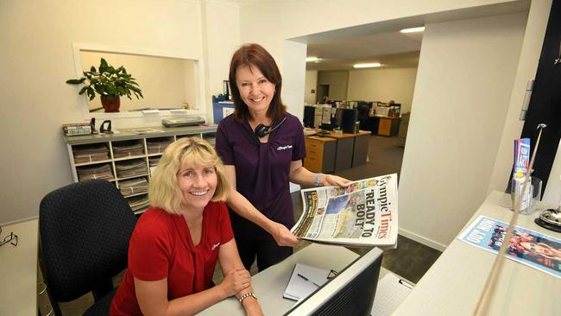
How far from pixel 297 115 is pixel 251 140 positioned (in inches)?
96.4

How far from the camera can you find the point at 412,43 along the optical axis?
470cm

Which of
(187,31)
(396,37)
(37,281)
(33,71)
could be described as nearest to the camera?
(37,281)

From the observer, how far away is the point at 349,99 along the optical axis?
1118cm

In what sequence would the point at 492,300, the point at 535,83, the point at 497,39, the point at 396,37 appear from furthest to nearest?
1. the point at 396,37
2. the point at 497,39
3. the point at 535,83
4. the point at 492,300

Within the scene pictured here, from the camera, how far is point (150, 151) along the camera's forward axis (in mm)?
2812

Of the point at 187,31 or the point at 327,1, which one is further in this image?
the point at 187,31

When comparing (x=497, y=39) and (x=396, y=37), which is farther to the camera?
(x=396, y=37)

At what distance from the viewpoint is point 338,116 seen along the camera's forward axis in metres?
5.00

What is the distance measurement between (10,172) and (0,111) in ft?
1.98

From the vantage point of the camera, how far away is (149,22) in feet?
9.55

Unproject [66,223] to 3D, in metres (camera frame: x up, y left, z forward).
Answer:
(-0.27, 0.87, 1.00)

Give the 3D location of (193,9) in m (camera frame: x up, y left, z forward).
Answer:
(1.92, 1.12, 3.19)

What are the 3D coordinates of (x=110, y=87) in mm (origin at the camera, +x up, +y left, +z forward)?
(750, 1818, 2625)

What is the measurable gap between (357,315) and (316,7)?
282 cm

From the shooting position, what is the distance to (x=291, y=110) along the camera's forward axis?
11.2 ft

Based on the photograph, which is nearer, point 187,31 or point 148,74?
point 187,31

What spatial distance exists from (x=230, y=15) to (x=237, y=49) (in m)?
2.85

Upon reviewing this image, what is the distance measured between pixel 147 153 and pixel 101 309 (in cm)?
196

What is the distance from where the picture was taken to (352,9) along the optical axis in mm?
2316

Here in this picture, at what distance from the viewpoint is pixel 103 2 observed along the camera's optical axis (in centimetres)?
261

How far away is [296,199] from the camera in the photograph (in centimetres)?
352

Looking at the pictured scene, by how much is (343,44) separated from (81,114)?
14.6 feet
